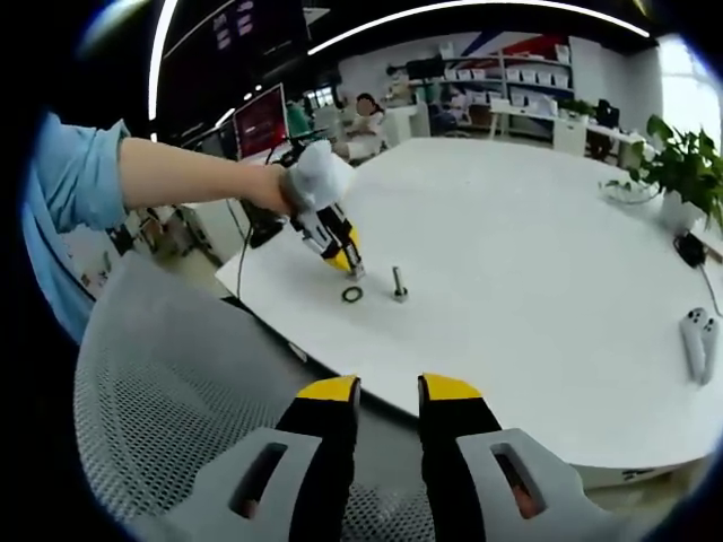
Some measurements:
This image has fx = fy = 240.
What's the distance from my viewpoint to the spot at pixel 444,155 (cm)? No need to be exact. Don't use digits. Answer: Eighty-seven centimetres.
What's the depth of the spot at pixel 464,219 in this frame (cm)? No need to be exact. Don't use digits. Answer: Forty-nine centimetres.
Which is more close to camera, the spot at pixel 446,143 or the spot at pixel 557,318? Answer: The spot at pixel 557,318.
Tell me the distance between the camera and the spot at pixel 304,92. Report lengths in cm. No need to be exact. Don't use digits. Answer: Four hundred fifteen centimetres.
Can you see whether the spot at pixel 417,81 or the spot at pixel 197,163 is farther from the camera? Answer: The spot at pixel 417,81.
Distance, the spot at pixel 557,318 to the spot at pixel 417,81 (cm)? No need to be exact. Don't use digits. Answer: Four hundred eighty-six centimetres.
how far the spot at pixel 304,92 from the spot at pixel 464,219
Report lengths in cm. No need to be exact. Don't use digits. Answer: Five hundred seventy-four centimetres.
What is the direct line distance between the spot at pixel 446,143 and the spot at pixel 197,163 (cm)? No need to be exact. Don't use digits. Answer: One hundred ten centimetres.
